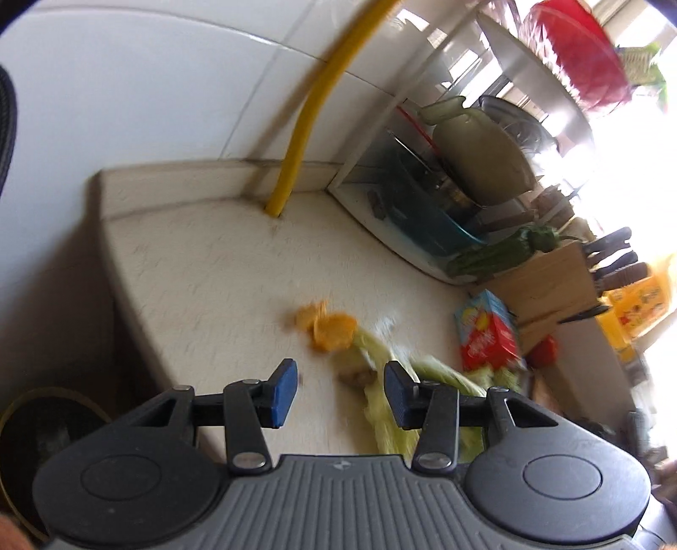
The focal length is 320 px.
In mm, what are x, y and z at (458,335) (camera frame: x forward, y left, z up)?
(430, -175, -64)

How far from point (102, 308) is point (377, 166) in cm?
44.6

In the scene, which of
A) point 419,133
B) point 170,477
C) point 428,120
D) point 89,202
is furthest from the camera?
point 419,133

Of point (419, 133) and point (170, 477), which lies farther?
point (419, 133)

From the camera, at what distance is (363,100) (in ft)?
1.102

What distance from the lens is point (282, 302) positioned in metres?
0.275

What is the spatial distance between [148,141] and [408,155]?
372 mm

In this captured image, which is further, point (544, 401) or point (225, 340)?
point (544, 401)

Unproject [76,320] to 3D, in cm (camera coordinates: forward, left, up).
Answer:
(28.5, 31.8, -3.6)

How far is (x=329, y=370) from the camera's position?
0.852 feet

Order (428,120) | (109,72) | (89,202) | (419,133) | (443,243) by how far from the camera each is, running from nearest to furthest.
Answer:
(109,72) → (89,202) → (428,120) → (419,133) → (443,243)

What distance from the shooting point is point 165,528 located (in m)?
0.038

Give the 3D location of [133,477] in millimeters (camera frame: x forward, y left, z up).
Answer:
(48, 43, -39)

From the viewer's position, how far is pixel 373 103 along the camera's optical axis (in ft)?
1.158

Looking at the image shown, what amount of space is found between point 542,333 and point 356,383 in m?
0.381

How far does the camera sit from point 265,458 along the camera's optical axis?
6.0 cm

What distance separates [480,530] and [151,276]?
0.801ft

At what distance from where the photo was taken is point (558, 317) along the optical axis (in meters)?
0.426

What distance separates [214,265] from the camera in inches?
9.98

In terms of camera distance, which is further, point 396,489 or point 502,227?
point 502,227

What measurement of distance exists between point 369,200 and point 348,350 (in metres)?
0.281

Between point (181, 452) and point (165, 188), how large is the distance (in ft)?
0.822

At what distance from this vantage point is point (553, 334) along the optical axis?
53.0cm
